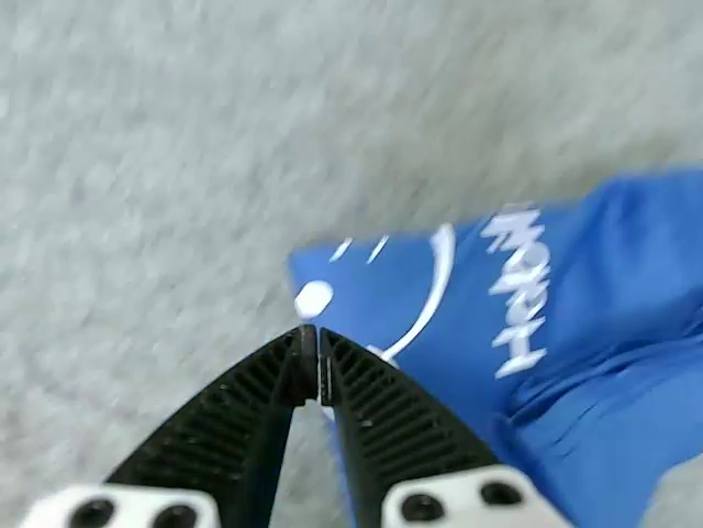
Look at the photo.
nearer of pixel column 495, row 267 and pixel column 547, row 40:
Pixel column 495, row 267
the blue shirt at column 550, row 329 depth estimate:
18.8 cm
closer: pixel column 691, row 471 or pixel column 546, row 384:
Pixel column 546, row 384
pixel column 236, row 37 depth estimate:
20.0 cm
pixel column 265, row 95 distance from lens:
20.1 cm
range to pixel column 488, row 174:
20.8 cm
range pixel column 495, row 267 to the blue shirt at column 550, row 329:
3.1 cm
